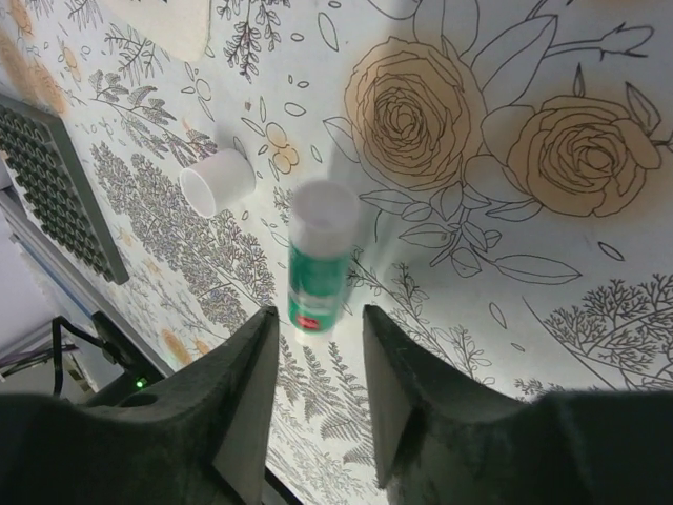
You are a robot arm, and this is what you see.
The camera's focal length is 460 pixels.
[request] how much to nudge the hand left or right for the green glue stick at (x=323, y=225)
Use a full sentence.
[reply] The lateral move that lines the hand up with the green glue stick at (x=323, y=225) is 0.1 cm right.
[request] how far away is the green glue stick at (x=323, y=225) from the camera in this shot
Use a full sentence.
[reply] From where the picture was taken, the green glue stick at (x=323, y=225) is about 12.4 cm away.
